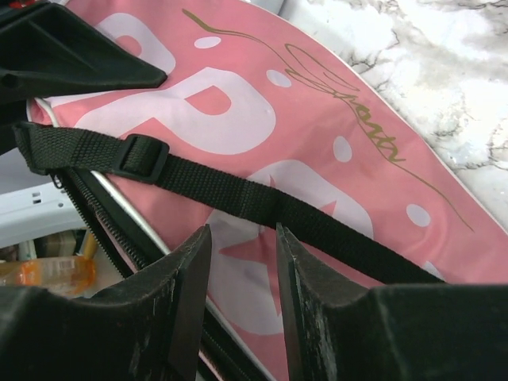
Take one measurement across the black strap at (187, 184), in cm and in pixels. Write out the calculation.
Real size ≈ 20.5 cm
Edge pixels: (14, 130), (389, 248)
Size in pixels = √((389 - 14)² + (248 - 130)²) = 393 px
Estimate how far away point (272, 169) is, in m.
0.16
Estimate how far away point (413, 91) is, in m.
0.28
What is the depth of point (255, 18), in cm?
27.0
